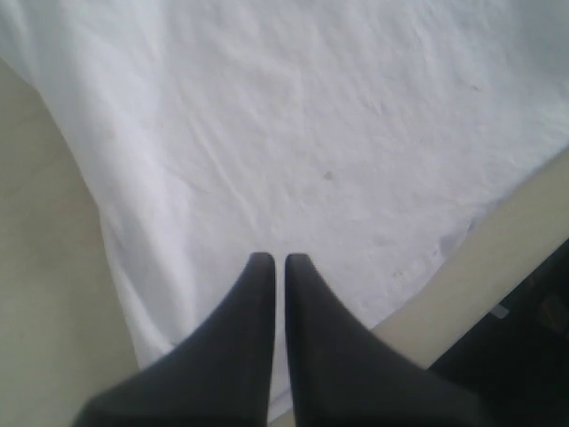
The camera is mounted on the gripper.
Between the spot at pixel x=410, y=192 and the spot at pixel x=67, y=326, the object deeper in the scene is the spot at pixel x=410, y=192.
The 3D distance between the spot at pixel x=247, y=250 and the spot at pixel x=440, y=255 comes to 12 centimetres.
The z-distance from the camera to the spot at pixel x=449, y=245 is 30 centimetres.
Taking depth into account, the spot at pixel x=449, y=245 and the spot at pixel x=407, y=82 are 11 centimetres apart.
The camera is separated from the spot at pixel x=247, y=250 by 27 centimetres.
